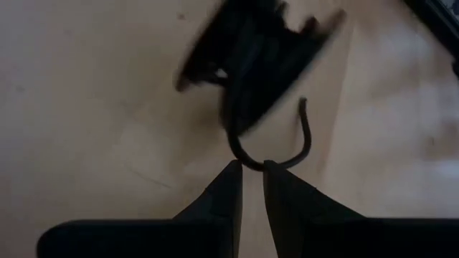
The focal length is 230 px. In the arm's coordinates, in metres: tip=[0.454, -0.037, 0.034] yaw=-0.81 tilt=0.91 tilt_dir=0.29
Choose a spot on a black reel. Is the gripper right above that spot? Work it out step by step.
Black reel: at (251, 56)
Where the gripper would land: (225, 182)
Gap right in the picture ≈ -0.021 m (as if seen from straight overhead; perspective puts the point's pixel right of the landing spot)
Gap up in the picture ≈ 0.035 m
Picture right, in the arm's axes = (cos(yaw), sin(yaw)) = (cos(-0.81), sin(-0.81)) = (0.689, -0.724)
Picture up, in the arm's axes = (-sin(yaw), cos(yaw)) = (0.724, 0.689)
Move = gap right × picture right + gap up × picture up = -0.021 × (0.689, -0.724) + 0.035 × (0.724, 0.689) = (0.011, 0.039) m
Goal = tip + move = (0.454, -0.037) + (0.011, 0.039) = (0.465, 0.002) m
Length of the move = √(0.011² + 0.039²) = 0.041 m
Lined up (within 0.02 m)? 0.041 ≥ 0.02, so no
